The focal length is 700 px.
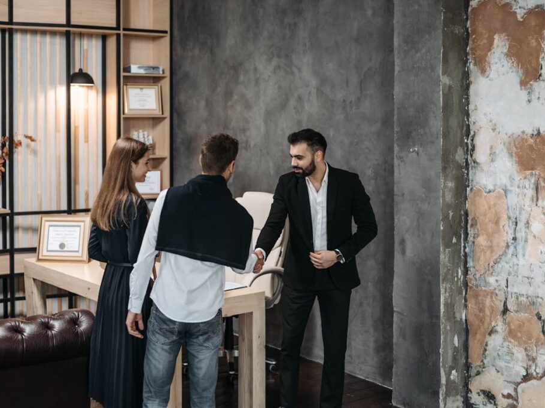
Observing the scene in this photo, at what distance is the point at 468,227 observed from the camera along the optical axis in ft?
13.0

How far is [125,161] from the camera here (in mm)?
3193

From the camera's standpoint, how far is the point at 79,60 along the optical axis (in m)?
6.19

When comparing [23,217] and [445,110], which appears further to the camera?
[23,217]

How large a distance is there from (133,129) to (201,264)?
3.96 metres

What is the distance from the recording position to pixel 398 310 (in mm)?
4138

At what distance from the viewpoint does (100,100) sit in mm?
6313

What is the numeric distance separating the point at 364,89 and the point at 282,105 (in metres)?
0.91

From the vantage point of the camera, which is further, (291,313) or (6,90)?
(6,90)

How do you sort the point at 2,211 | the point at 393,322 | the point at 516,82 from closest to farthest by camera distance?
the point at 516,82
the point at 393,322
the point at 2,211

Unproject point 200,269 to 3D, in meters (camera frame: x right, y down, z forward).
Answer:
(-0.29, 0.26, 2.82)

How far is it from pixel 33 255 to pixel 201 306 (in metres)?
3.58

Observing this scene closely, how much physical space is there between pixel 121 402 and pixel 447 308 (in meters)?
1.85

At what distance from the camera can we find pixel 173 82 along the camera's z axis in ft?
21.7

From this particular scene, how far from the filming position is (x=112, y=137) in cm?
628

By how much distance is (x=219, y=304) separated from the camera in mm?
2919

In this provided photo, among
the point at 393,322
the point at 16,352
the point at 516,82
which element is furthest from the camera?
the point at 393,322

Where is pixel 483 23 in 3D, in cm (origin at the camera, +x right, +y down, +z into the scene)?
(115, -98, 382)

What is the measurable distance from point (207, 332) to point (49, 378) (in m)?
0.69

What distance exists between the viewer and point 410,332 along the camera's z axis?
4.06 m

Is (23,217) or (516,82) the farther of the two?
(23,217)

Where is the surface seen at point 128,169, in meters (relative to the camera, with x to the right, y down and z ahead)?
(-0.66, -0.16, 3.20)

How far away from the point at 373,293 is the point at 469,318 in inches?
30.8
